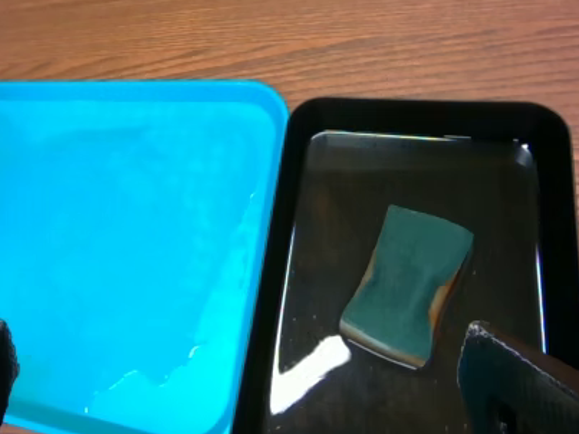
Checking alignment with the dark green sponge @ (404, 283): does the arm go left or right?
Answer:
right
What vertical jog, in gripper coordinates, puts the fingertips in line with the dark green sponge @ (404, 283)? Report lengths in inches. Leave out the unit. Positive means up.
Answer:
-4.4
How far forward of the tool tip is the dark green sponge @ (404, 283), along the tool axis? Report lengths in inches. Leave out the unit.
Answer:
6.6
